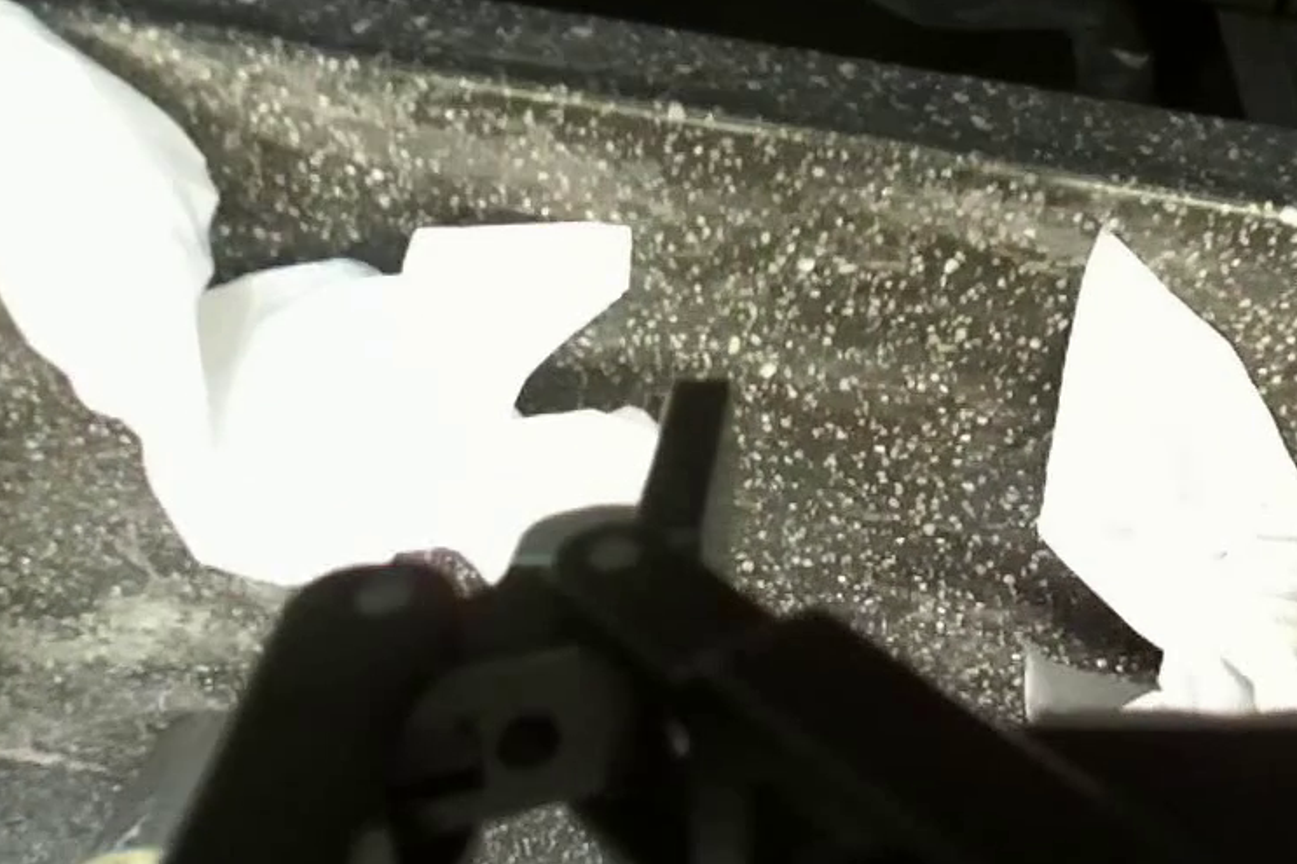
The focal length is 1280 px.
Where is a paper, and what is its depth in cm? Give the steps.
Position in the image: (1182, 524)
Endpoints: (1062, 558), (1283, 445)
Span in pixels = √((1283 - 1062)² + (558 - 445)²) = 248 px
Real span ≈ 5.5 cm
Distance = focal length · real span / span in pixels = 1280 · 5.5 / 248 = 28.4 cm
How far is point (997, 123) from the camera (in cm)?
27.0
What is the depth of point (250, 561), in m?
0.293
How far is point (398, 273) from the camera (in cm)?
29.4
